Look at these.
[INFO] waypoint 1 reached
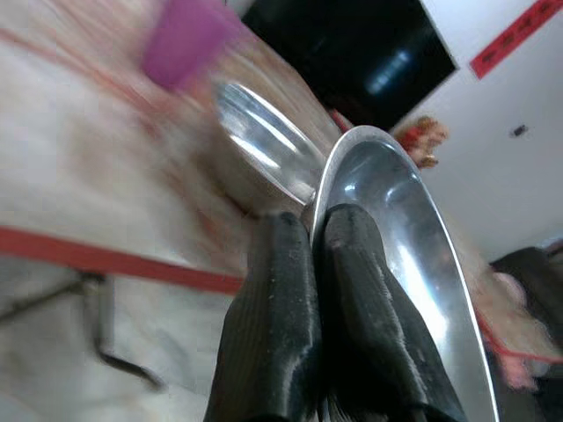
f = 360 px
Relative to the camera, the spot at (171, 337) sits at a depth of 100.2 cm.
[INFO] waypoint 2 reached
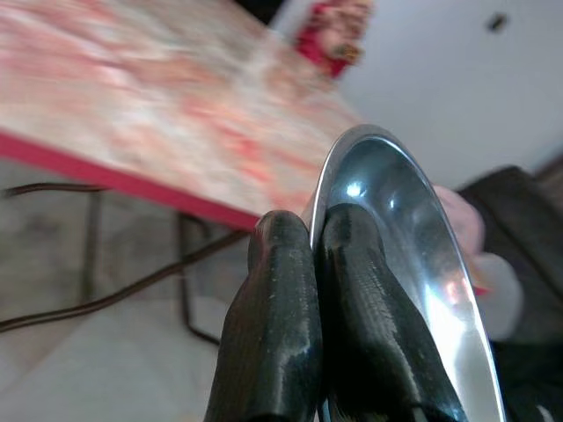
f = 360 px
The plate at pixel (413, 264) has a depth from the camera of 20.7 cm.
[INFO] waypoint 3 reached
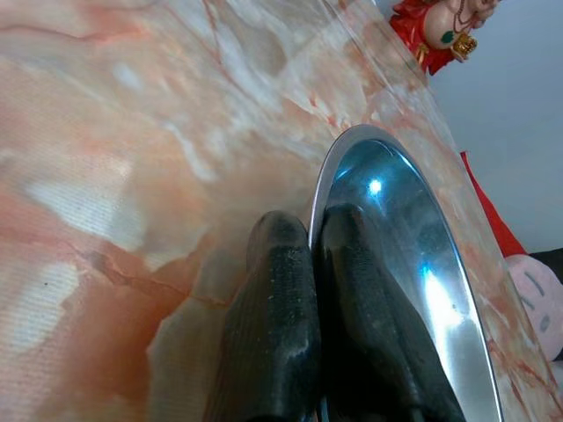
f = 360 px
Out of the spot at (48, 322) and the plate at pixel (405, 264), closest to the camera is the spot at (48, 322).
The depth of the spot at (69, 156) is 11.7 cm.
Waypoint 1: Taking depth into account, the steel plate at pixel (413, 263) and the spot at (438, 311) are 3.3 cm apart.
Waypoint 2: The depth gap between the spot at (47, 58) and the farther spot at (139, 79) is 6.7 cm.
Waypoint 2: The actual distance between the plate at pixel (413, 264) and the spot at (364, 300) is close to 15.8 cm.
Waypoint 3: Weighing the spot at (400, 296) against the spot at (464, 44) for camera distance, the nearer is the spot at (400, 296).
